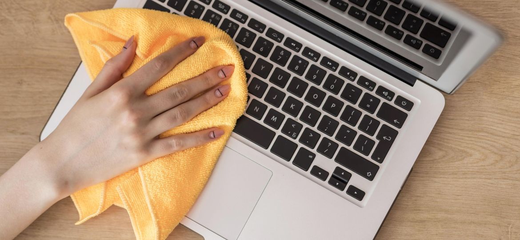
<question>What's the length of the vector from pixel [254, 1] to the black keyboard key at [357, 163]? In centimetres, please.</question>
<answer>19.2cm</answer>
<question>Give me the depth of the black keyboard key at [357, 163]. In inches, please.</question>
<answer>19.3in</answer>
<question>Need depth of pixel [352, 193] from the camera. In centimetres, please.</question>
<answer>49.0cm</answer>
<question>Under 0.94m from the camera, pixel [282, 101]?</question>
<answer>yes</answer>
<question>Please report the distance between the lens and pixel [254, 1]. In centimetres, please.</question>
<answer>52.1cm</answer>
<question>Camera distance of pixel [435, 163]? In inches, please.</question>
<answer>20.5in</answer>
